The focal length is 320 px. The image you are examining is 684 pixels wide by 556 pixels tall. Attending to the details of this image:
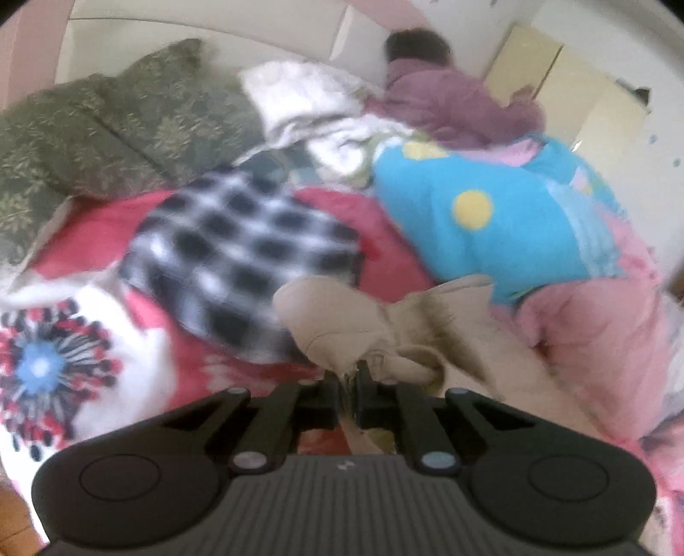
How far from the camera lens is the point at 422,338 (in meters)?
0.351

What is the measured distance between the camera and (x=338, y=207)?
492 mm

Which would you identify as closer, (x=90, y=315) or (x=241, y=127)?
(x=90, y=315)

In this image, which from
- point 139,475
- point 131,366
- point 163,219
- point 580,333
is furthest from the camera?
point 580,333

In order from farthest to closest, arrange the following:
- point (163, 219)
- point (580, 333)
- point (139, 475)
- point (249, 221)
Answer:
point (580, 333)
point (249, 221)
point (163, 219)
point (139, 475)

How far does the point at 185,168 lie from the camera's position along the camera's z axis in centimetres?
34.9

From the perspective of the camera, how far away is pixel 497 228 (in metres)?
0.393

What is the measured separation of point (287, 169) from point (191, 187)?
0.186 meters

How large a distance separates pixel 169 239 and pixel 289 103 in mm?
314

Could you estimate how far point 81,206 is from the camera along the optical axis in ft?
0.801

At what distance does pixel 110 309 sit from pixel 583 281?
53.9cm

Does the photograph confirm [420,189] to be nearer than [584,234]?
No

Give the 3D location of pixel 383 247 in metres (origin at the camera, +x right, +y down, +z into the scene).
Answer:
(0.058, -0.067, 0.470)

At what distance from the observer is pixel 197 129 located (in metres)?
0.344

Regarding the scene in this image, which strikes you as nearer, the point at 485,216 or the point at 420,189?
the point at 485,216

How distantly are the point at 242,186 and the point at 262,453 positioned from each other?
36.0 cm

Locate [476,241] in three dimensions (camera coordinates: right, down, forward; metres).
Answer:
(0.184, -0.071, 0.415)

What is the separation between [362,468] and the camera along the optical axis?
0.061 m

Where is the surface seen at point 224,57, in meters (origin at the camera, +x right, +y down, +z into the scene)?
(-0.229, -0.449, 0.452)

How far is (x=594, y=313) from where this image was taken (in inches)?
13.75

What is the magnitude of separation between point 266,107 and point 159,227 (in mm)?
288

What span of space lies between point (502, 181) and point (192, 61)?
0.505 meters

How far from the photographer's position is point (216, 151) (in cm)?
37.6
